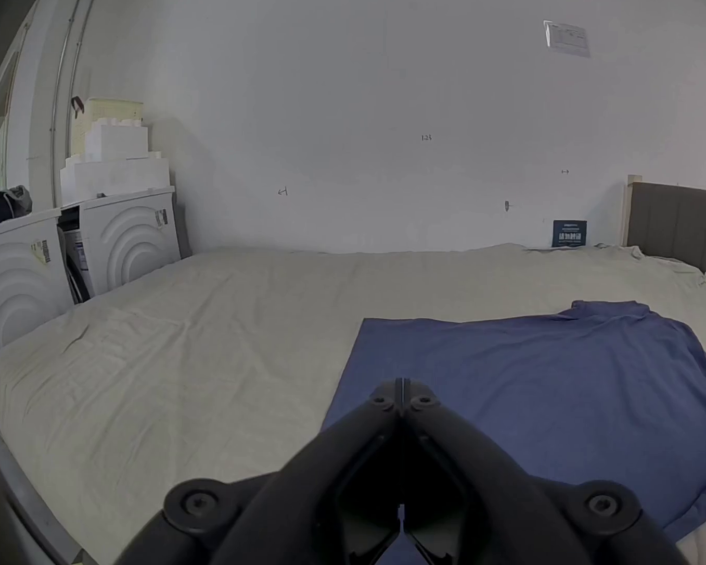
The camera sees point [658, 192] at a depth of 63.5 centimetres.
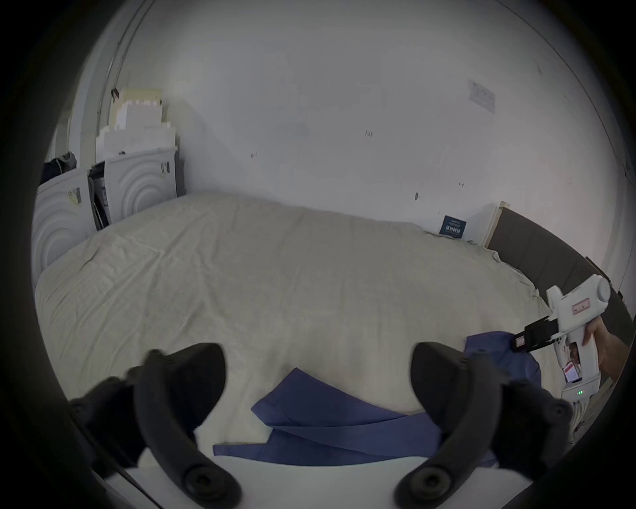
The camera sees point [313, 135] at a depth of 90.0 centimetres.
